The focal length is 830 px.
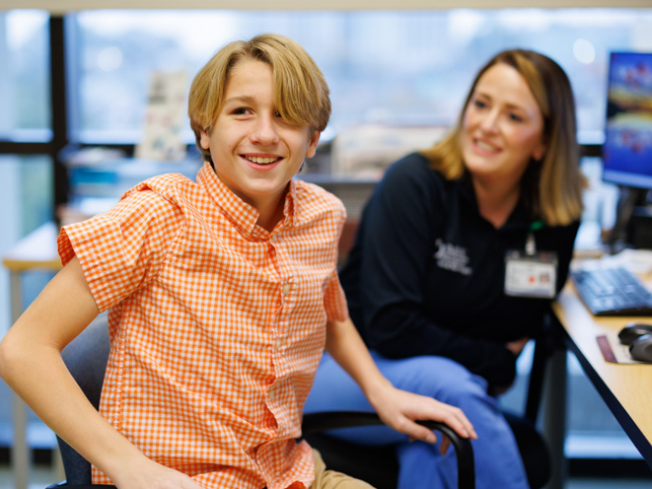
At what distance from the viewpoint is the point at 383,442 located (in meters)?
1.72

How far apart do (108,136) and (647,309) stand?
183 cm

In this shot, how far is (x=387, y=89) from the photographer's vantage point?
2.80 metres

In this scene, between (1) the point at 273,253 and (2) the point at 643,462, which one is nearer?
(1) the point at 273,253

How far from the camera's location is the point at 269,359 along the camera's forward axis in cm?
135

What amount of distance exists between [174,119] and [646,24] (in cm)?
154

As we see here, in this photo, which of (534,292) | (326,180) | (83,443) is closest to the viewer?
(83,443)

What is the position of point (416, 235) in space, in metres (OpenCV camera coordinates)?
(0.21, -0.02, 1.90)

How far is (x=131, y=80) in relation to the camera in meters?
2.82

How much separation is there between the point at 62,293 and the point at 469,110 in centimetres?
118

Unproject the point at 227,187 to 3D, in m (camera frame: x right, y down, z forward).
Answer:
(-0.16, -0.09, 1.34)

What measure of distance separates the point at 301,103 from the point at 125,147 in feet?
5.27

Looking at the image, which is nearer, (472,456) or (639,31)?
(472,456)

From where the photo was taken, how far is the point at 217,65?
4.29ft

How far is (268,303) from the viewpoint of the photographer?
1.35 metres

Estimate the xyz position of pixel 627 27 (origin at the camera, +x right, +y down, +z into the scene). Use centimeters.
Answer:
(98, -71, 271)

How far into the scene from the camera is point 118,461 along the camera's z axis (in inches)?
44.8

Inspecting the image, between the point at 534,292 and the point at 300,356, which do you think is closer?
the point at 300,356

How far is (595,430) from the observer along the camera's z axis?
9.63 feet

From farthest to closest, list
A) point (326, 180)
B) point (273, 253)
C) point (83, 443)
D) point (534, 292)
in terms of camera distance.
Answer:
point (326, 180), point (534, 292), point (273, 253), point (83, 443)

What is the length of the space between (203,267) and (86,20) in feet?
5.93

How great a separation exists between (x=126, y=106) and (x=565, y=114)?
59.5 inches

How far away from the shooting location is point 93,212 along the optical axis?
2.42m
